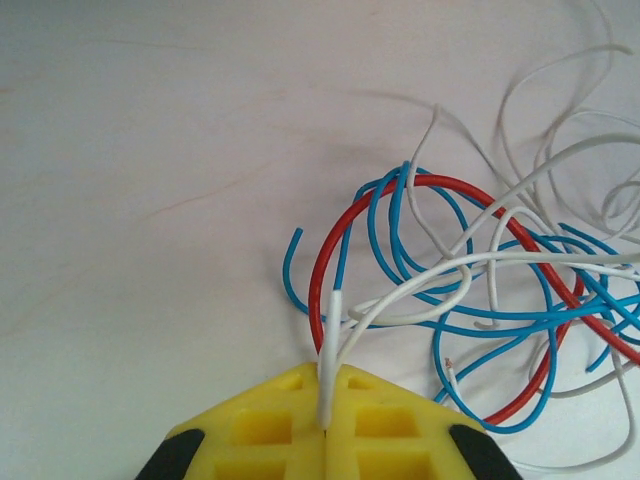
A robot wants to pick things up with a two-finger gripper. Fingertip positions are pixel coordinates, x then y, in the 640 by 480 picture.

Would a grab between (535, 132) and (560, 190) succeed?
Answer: Yes

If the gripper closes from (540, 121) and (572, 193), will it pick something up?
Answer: Yes

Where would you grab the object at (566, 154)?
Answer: [[543, 128], [568, 186]]

